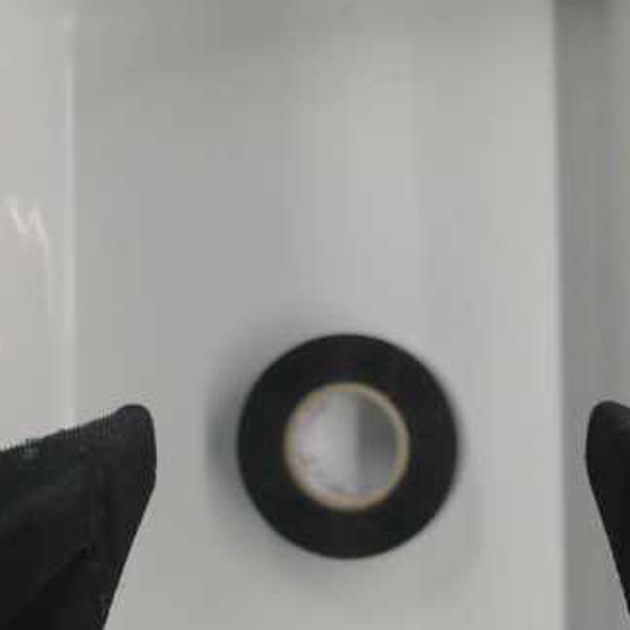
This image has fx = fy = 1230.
Prompt: The tape — how wide is it in reality, in centimeters? Reply in plain English.
Response: The span of the tape from edge to edge is 6.5 cm.

Prompt: From where this photo was taken, how far away is the tape, in centimeters? Reply in plain English.
Response: The distance between the lens and the tape is 37.5 cm.

